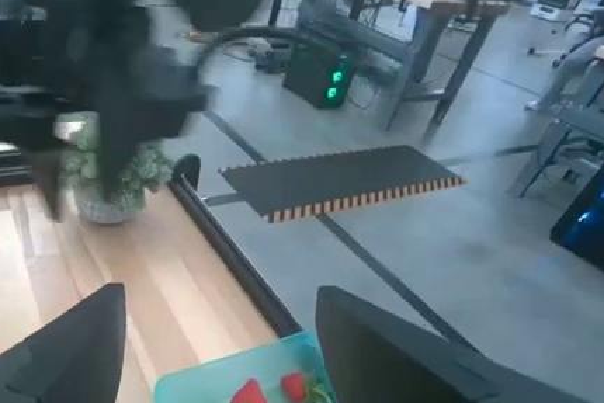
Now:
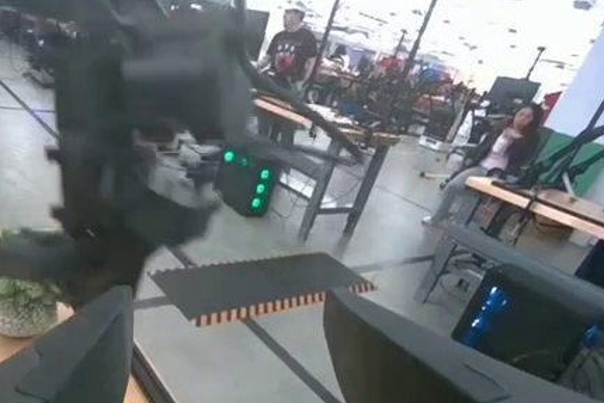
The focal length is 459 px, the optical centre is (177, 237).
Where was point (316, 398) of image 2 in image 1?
[395, 293]
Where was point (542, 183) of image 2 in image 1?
out of view
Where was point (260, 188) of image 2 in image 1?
[337, 76]
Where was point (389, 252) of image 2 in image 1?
[484, 142]
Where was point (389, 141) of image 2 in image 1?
[498, 9]
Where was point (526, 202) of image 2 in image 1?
out of view
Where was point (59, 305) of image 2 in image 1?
[145, 190]
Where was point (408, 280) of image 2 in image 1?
[503, 172]
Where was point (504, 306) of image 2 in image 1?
out of view
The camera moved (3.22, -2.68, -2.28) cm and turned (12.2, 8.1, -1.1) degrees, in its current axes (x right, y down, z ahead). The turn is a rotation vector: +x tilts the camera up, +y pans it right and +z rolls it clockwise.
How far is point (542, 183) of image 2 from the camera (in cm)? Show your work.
Same point in image 1: out of view, so can't triangulate
Depth ≈ 255.6 cm
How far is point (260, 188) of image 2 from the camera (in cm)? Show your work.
Same point in image 1: (337, 76)
Lens distortion: small
Corrected for the turn = (337, 76) rotated by (-12.2, -8.1, 1.1) degrees = (263, 186)
Shift in x = 263 - 260 = 3 px, too small to triangulate
Depth ≈ 380.2 cm
